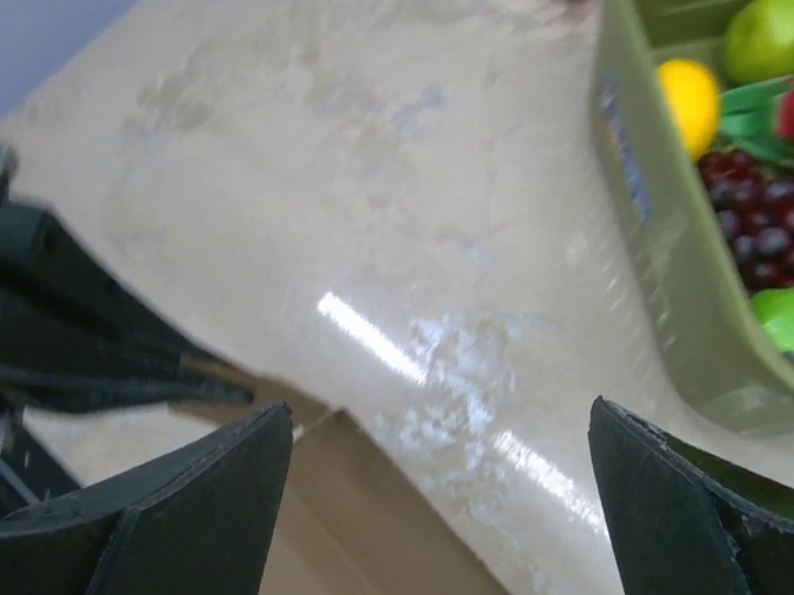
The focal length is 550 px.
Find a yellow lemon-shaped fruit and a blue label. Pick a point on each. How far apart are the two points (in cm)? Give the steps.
Yellow lemon-shaped fruit: at (689, 86), depth ≈ 40.4 cm
Blue label: at (640, 201), depth ≈ 38.0 cm
Difference in the image plane ≈ 10.4 cm
Depth difference = 40.4 - 38.0 = 2.4 cm
Total distance = √(difference in the image plane² + depth difference²) = √(10.4² + 2.4²) = 10.7 cm
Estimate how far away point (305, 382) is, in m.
0.443
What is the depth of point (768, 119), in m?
0.416
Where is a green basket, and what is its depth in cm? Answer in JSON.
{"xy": [732, 375], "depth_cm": 30.3}
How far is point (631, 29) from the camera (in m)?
0.319
